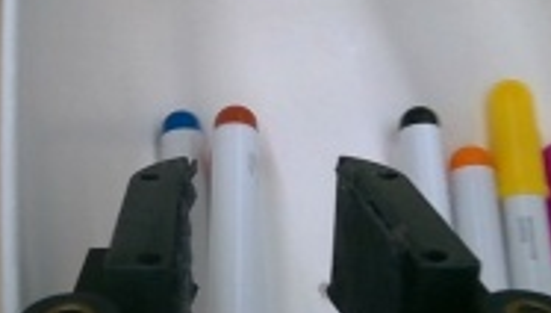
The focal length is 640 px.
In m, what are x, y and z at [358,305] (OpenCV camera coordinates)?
(0.011, 0.021, 0.091)

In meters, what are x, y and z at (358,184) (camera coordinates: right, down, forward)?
(0.012, 0.004, 0.094)

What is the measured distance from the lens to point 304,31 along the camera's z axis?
264mm

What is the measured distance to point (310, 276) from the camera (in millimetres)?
228

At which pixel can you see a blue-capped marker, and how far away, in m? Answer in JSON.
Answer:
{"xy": [181, 125], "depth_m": 0.230}

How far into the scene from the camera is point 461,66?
26.5 centimetres

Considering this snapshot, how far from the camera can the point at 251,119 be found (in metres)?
0.233

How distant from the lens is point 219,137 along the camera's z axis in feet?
0.740

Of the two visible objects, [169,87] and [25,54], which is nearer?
[25,54]

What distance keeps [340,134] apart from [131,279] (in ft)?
0.595

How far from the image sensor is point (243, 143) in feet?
0.735

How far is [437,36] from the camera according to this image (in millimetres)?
269

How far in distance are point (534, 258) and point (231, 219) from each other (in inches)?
3.97

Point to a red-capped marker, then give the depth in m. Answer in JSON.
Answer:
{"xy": [237, 240], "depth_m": 0.207}

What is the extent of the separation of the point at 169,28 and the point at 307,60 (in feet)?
0.186

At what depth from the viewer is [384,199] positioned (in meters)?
0.089

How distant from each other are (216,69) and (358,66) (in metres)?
0.057

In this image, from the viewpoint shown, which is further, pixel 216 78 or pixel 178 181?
pixel 216 78
